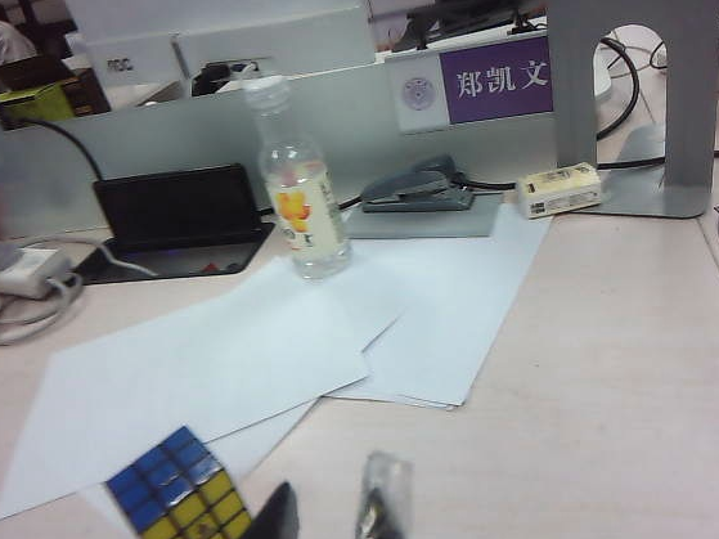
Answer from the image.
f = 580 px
What's the distance from my viewpoint to point [350, 35]? Round it. Reply in plain English.
I'd say 31 inches.
Is point [251, 372] more in the foreground than point [329, 109]? Answer yes or no.
yes
does point [207, 400] sit closer to the lens than point [299, 1] does
Answer yes or no.
yes
Estimate the camera's range to point [500, 381]. Round it. Reply in plain English.
Somewhere near 18 inches.
